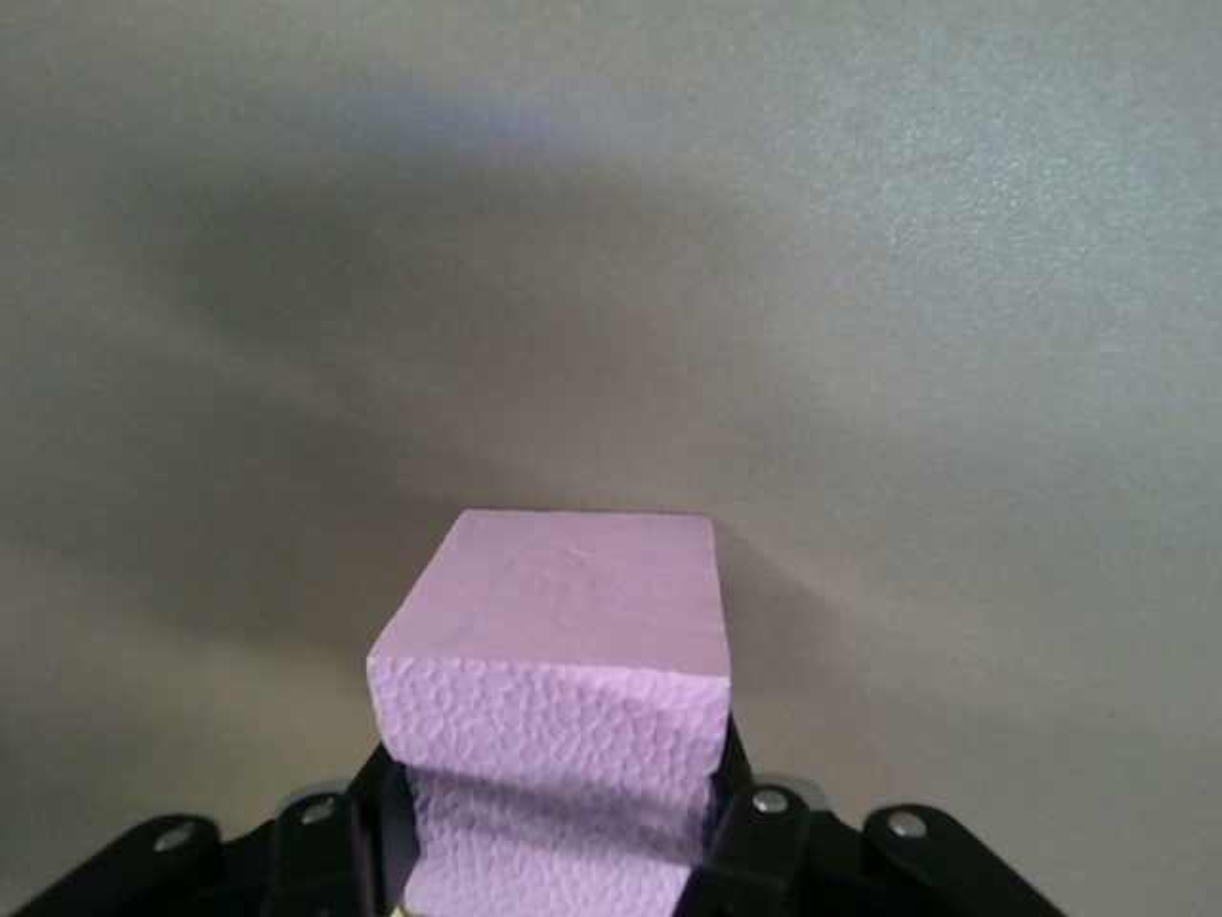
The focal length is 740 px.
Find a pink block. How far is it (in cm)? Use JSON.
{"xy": [548, 669], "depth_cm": 11.9}
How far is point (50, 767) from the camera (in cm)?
22.0
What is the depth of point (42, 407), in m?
0.179
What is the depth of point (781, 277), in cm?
15.3
